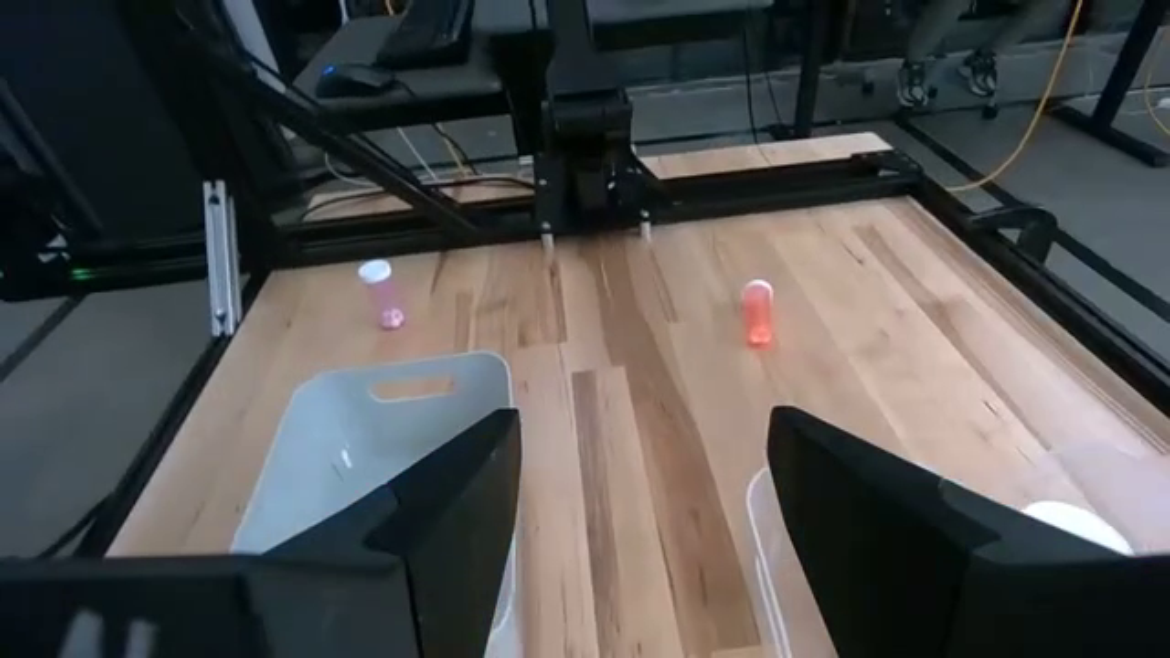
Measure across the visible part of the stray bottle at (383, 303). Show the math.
Physical size ≈ 6.3 cm
Edge pixels: (372, 262), (390, 327)
Size in pixels = √((390 − 372)² + (327 − 262)²) = 67 px
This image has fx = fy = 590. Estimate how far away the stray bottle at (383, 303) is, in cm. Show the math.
Depth = focal length × physical size ÷ size in pixels = 590 × 6.3 ÷ 67 = 55.5 cm
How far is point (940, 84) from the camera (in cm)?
313.1
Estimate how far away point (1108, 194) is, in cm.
237.2
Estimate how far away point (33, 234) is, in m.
0.610
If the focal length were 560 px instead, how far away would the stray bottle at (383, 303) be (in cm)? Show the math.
Depth = focal length × physical size ÷ size in pixels = 560 × 6.3 ÷ 67 = 52.7 cm
